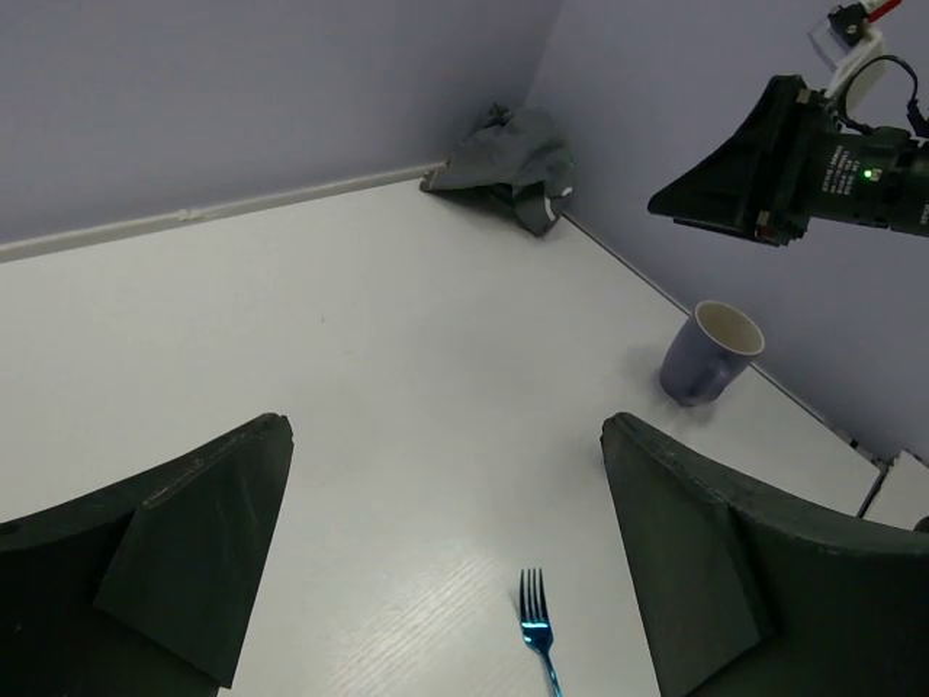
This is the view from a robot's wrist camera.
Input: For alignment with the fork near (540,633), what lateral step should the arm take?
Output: Right 61 mm.
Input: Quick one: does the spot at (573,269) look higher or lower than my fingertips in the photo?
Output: Higher.
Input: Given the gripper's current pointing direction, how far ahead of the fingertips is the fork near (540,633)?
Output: 25 mm.
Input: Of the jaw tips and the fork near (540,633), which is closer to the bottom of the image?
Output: The fork near (540,633).
